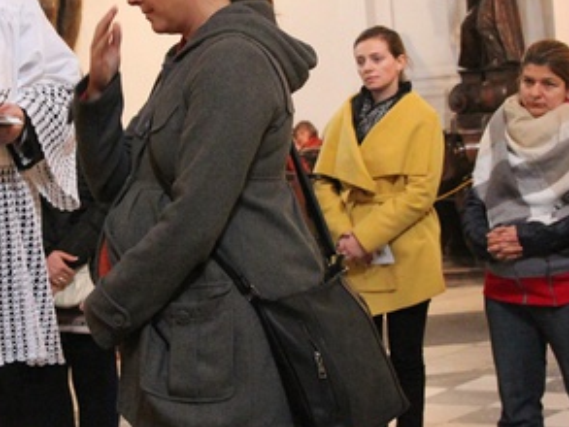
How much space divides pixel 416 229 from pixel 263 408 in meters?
2.45

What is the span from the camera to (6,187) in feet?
13.5

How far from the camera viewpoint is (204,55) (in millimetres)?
3210

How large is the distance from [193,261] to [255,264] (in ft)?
0.44

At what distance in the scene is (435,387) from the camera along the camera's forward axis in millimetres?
8165

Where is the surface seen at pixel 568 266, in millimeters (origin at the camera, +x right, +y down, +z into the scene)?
(844, 157, 5095)

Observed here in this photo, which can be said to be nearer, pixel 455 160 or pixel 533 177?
pixel 533 177

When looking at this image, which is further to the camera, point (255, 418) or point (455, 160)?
point (455, 160)

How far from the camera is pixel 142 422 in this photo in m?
3.23

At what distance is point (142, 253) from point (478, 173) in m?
2.39

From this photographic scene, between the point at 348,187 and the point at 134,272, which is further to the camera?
the point at 348,187

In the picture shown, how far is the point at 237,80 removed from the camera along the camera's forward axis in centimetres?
317

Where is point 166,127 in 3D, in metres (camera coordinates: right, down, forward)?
(-0.23, -0.17, 3.26)

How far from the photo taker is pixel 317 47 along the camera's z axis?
49.6 feet

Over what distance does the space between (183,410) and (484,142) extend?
97.4 inches

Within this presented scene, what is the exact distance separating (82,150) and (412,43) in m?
11.8

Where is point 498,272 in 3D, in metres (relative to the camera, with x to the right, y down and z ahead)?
(0.65, 0.18, 5.19)

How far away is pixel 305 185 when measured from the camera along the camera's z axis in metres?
3.63

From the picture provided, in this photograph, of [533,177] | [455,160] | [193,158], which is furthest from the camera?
[455,160]

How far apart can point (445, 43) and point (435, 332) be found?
5531mm

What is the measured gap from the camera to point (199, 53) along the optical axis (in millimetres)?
3233

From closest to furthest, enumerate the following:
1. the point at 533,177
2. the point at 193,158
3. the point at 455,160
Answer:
the point at 193,158 → the point at 533,177 → the point at 455,160

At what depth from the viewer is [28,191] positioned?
13.7 ft
